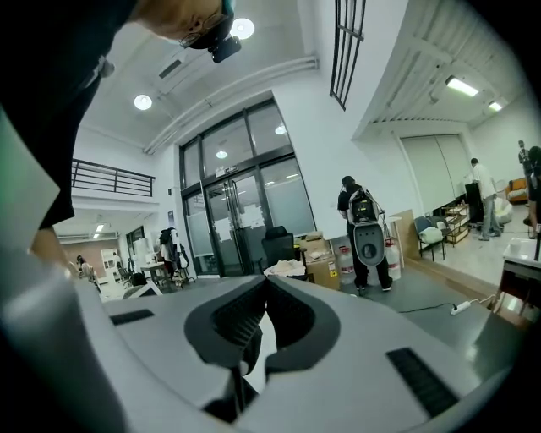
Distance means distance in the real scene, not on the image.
1. I'd like to know the distance between the point at (x=333, y=260) and the point at (x=265, y=150).
Roughly 2.65 m in a straight line.
2. what depth is the person located at (x=345, y=200) at
Around 1.48 m.
